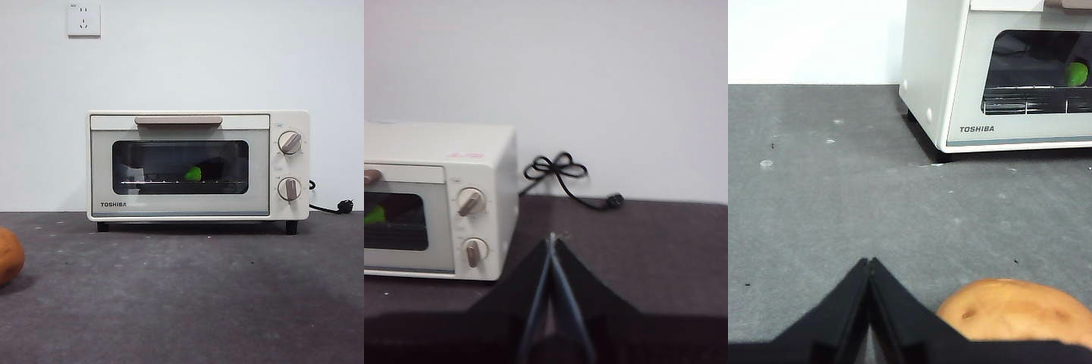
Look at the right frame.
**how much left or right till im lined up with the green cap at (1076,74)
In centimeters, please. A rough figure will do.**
right 22 centimeters

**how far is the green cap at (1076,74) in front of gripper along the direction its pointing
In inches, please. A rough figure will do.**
12 inches

